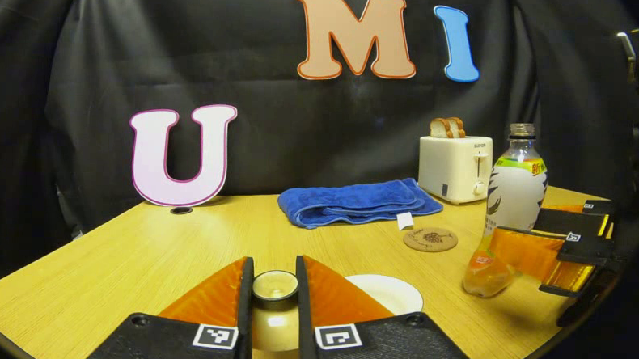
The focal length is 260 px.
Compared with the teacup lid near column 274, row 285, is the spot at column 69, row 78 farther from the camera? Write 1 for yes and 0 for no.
1
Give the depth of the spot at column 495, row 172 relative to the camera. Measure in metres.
0.196 metres
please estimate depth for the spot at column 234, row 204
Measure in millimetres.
620 millimetres
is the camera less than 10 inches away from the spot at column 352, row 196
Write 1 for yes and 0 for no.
0
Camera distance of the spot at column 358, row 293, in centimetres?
11.5 centimetres
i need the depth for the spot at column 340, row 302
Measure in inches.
4.2 inches
